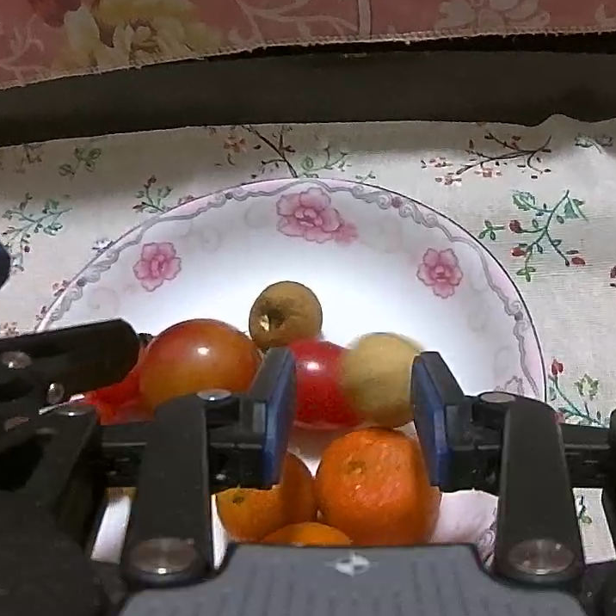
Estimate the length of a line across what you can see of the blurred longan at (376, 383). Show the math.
Real span ≈ 2.7 cm
Edges: (370, 425), (385, 333)
Span in pixels = sqrt((385 - 370)^2 + (425 - 333)^2) = 93 px
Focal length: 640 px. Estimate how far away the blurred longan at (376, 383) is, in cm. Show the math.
Depth = focal length * real span / span in pixels = 640 * 2.7 / 93 = 18.6 cm
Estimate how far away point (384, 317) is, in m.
0.23
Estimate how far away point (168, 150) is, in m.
0.32
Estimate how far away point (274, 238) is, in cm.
25.1
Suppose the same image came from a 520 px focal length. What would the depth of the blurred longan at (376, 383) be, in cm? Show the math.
Depth = focal length * real span / span in pixels = 520 * 2.7 / 93 = 15.1 cm
